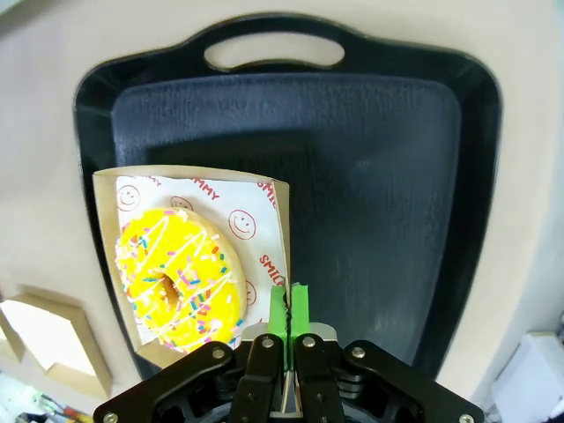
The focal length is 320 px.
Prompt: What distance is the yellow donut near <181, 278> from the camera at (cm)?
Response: 16.6

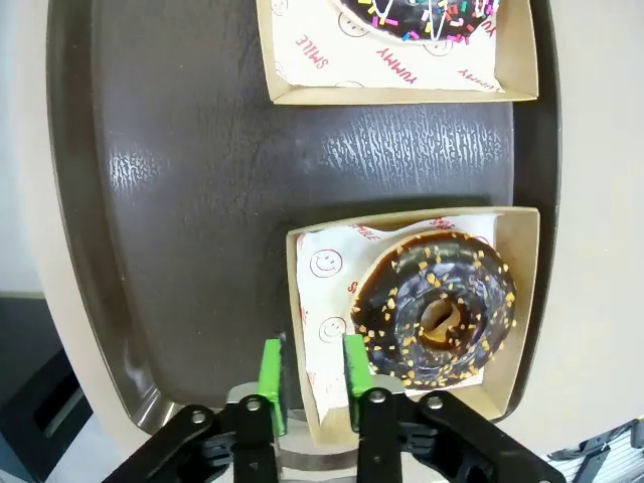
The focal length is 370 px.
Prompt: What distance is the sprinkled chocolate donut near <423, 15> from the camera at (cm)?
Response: 13.4

